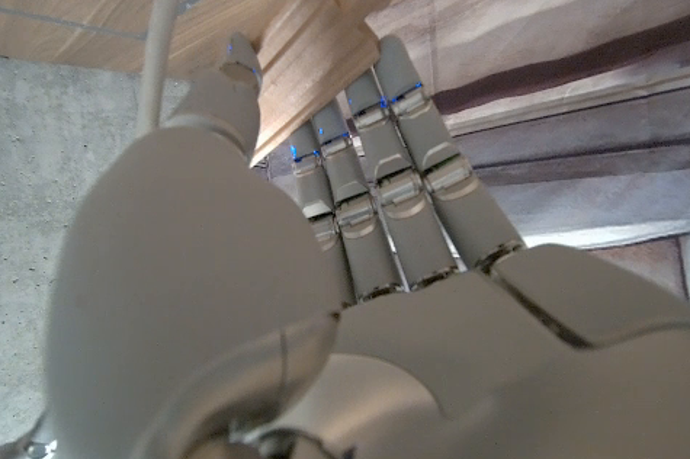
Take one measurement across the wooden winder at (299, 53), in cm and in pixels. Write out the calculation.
True span ≈ 3.9 cm
Endpoints: (260, 44), (365, 70)
Apparent span = √((365 - 260)² + (70 - 44)²) = 108 px
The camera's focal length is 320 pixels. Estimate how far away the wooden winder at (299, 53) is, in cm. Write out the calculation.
Distance = focal length × true span / apparent span = 320 × 3.9 / 108 = 11.6 cm
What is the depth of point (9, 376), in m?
0.624
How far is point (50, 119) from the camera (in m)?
0.661
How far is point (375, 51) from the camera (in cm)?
11.8
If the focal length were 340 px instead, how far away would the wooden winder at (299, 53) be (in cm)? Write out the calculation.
Distance = focal length × true span / apparent span = 340 × 3.9 / 108 = 12.3 cm
